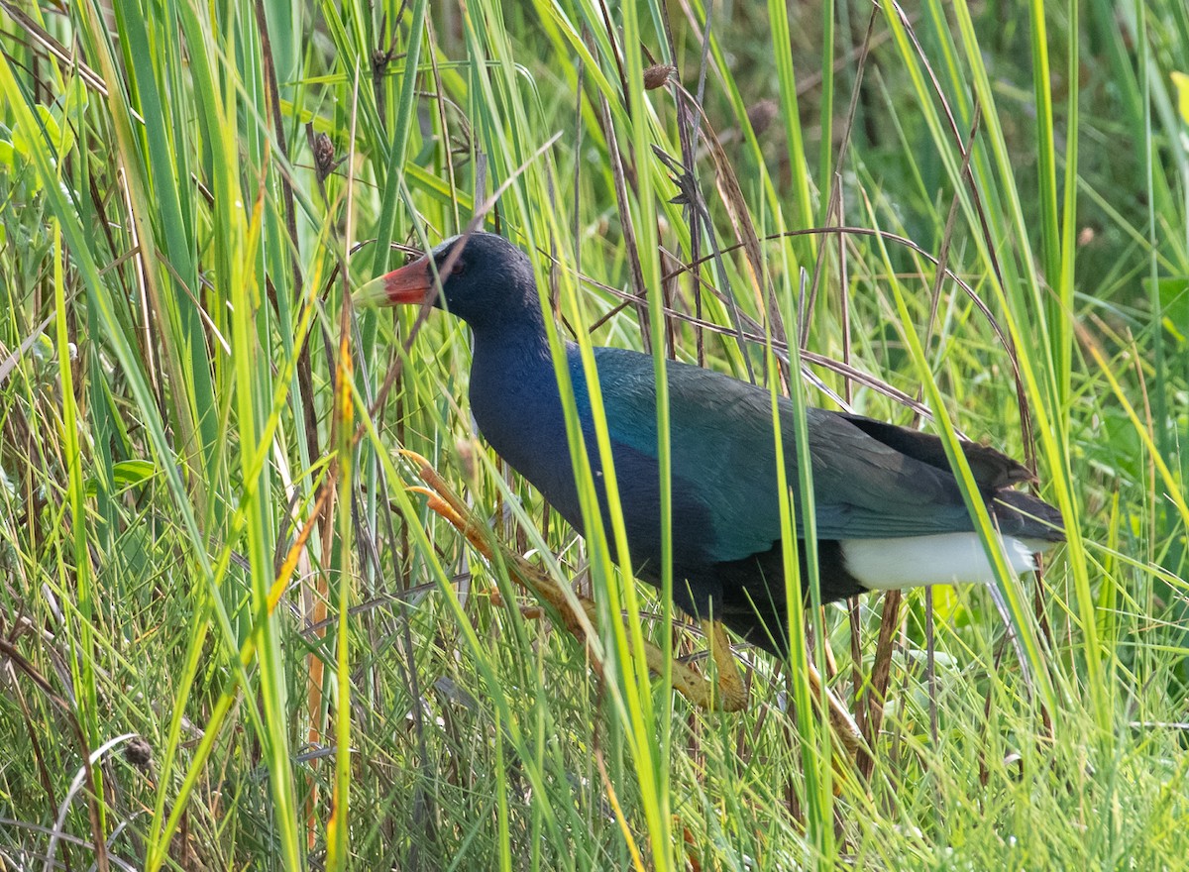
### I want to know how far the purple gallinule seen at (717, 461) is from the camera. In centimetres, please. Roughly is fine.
That's 89 centimetres.

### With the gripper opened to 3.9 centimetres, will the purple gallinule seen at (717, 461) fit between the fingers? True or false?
False

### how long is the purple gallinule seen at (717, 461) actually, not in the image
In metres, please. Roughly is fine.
Around 0.30 metres, longest side.

